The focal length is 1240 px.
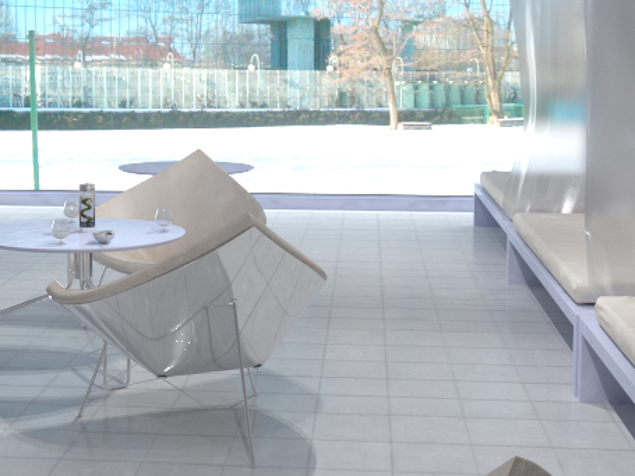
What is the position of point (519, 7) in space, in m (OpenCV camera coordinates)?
(1.07, -1.22, 6.55)

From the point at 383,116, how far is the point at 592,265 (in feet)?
22.5

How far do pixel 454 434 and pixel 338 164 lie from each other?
730 centimetres

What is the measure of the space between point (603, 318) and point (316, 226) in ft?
15.4

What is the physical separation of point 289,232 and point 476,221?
4.49 feet

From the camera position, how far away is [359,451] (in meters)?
3.90

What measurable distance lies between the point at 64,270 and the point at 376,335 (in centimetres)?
225

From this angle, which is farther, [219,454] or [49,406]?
[49,406]

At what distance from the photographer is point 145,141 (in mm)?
11308

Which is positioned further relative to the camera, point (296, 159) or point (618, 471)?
point (296, 159)

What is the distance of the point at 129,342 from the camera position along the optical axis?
12.6 feet

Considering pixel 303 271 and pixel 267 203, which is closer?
pixel 303 271

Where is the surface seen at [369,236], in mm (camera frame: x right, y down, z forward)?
(341, -13, 8313)

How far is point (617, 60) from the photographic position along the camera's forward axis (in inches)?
172

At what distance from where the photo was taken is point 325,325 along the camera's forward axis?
5631mm

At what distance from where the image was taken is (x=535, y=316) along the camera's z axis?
5.90m

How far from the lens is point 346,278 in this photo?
22.3 feet

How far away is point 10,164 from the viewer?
11390mm

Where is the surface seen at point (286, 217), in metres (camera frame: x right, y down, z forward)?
(-0.23, -0.16, 9.24)

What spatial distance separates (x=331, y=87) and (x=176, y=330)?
24.8ft

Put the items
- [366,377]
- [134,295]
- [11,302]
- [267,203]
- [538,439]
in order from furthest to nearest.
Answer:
[267,203] > [11,302] > [366,377] > [538,439] > [134,295]

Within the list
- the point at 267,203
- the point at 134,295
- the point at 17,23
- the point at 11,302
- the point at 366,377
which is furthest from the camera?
the point at 17,23

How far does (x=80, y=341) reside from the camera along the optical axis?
5264 mm
